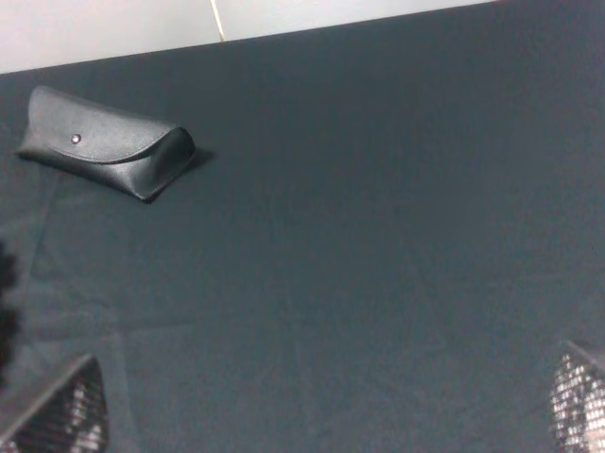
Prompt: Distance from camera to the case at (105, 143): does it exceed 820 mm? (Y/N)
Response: N

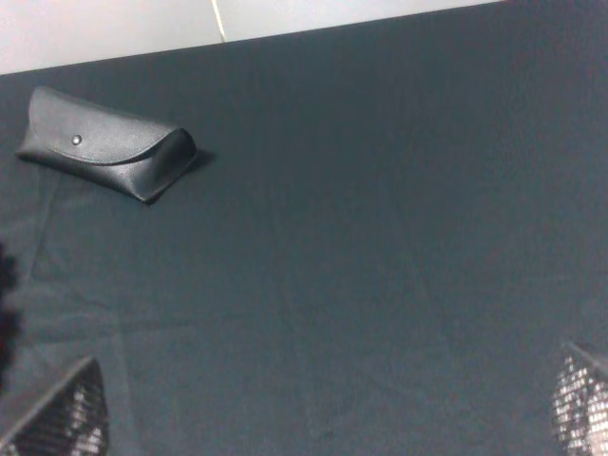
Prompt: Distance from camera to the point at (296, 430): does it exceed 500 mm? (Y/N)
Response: N

